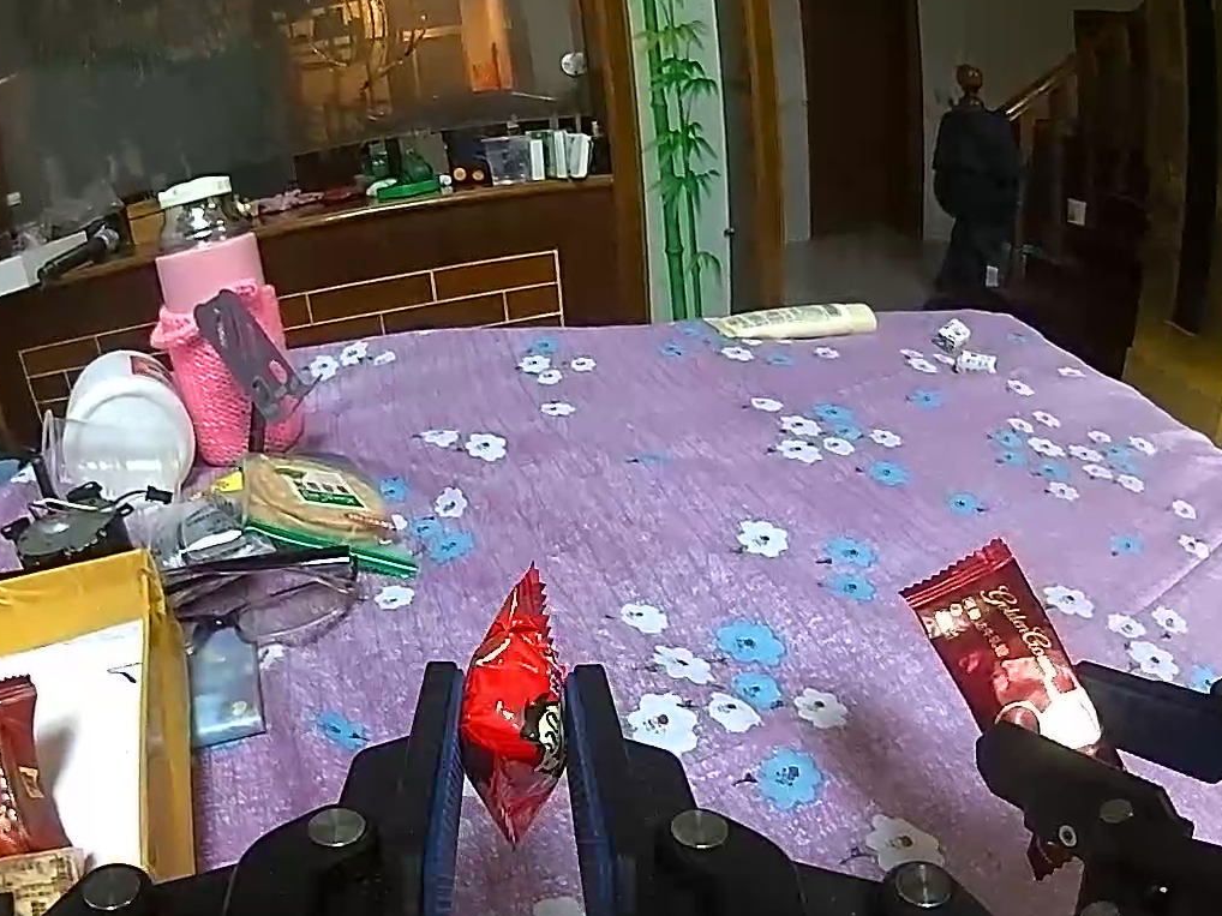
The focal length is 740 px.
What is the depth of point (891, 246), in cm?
383.5
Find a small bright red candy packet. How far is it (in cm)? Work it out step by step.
Pixel: (515, 722)
Edge pixels: (462, 705), (560, 704)
Span in pixels = √((560 − 462)² + (705 − 704)²) = 98 px
True span ≈ 1.5 cm
Distance from the camera = focal length × true span / span in pixels = 740 × 1.5 / 98 = 11.3 cm
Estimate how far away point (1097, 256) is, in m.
2.100
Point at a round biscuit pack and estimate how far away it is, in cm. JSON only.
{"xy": [311, 494], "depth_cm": 35.5}
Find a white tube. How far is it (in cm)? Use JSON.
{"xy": [791, 322], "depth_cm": 56.9}
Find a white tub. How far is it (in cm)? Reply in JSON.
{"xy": [125, 427], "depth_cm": 39.4}
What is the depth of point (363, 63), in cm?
111.8
